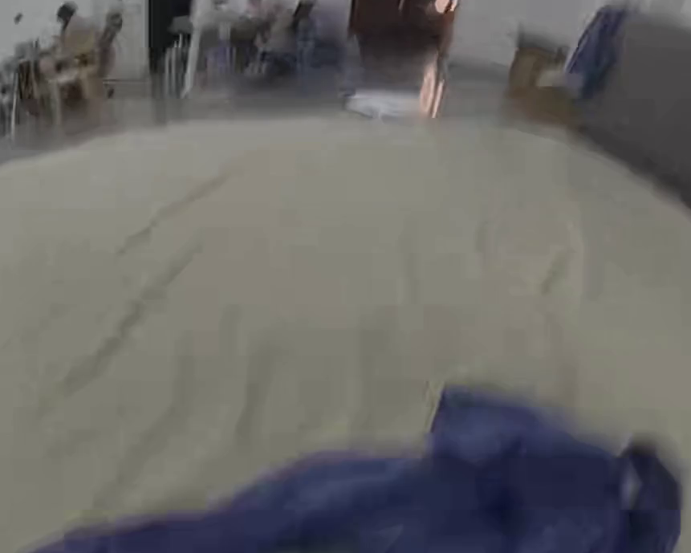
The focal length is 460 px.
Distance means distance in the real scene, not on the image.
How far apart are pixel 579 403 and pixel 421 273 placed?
0.244m

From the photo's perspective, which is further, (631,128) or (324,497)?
(631,128)

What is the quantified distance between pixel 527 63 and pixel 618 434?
5.455 metres

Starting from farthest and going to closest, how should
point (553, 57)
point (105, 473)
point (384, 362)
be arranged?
point (553, 57), point (384, 362), point (105, 473)

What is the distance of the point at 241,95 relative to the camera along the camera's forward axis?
3951mm

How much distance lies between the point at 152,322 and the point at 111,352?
56mm

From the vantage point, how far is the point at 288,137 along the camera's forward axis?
102.2 cm

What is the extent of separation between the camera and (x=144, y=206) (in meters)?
0.725

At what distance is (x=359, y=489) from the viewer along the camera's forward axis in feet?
0.881

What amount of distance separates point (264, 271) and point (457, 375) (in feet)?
0.862

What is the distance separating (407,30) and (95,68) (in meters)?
4.888

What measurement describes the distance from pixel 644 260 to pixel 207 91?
13.744ft

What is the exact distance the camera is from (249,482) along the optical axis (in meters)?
0.311

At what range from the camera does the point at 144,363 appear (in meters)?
0.419

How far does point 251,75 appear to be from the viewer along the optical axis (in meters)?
4.704

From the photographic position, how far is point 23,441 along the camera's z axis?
0.341 meters

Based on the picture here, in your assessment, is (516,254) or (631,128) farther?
(631,128)

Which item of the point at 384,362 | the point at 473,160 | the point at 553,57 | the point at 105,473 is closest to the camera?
the point at 105,473

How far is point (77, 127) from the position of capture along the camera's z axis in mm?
3487

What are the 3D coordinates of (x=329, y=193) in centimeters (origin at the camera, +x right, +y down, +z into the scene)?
(-2.8, -13.5, 74.1)

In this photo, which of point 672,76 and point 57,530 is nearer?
point 57,530

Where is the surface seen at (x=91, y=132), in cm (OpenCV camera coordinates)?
(-197.4, -122.3, 322.9)

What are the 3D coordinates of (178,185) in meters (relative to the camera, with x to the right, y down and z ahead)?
(-0.293, -0.171, 0.787)
